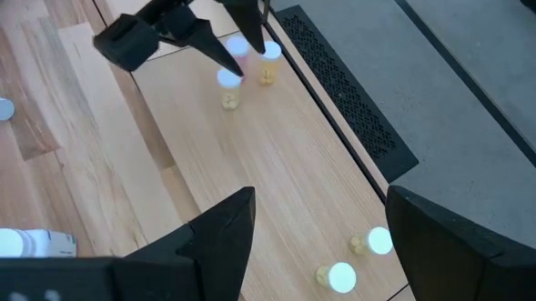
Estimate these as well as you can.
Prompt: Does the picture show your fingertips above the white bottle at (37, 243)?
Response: yes

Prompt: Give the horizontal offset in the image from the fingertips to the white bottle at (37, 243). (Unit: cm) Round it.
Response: left 25 centimetres

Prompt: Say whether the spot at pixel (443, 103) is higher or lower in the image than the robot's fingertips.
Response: higher

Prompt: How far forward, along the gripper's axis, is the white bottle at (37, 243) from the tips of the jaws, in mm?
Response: 129 millimetres

